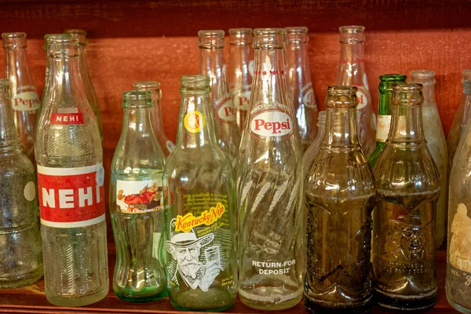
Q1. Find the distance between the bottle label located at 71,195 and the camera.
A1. 86.6 centimeters

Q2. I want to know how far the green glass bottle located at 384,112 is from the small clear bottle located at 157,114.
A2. 24.7 centimeters

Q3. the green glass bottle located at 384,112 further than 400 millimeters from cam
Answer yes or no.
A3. Yes

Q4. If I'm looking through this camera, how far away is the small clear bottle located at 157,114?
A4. 99.3 centimeters

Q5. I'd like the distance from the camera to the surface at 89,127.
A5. 88.6 centimeters

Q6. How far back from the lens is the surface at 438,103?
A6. 102.9 centimeters

